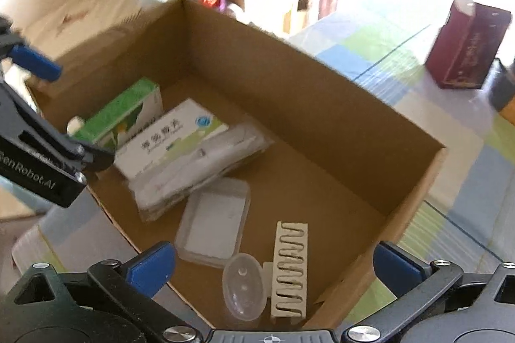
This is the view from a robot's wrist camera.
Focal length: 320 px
Hey, how wide's the white rack at (x=291, y=270)?
I'd estimate 1.1 inches.
Looking at this photo, what's the depth of the white rack at (x=291, y=270)?
Looks like 9.7 inches.
